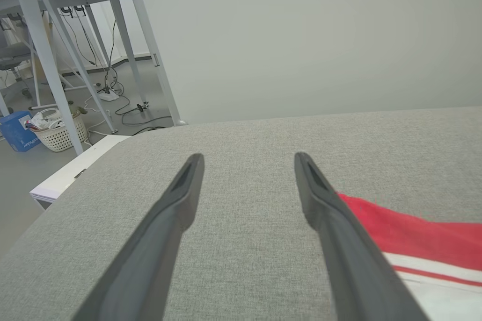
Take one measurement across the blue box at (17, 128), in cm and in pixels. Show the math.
Real size ≈ 22.4 cm
Edge pixels: (10, 114), (28, 149)
Size in pixels = √((28 − 10)² + (149 − 114)²) = 39 px
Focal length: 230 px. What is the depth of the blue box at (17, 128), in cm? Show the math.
Depth = focal length × real size ÷ size in pixels = 230 × 22.4 ÷ 39 = 132.1 cm
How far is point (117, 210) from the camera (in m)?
0.28
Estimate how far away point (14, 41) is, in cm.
204.1
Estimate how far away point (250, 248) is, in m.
0.21
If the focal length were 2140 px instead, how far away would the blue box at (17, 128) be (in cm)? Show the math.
Depth = focal length × real size ÷ size in pixels = 2140 × 22.4 ÷ 39 = 1229.1 cm
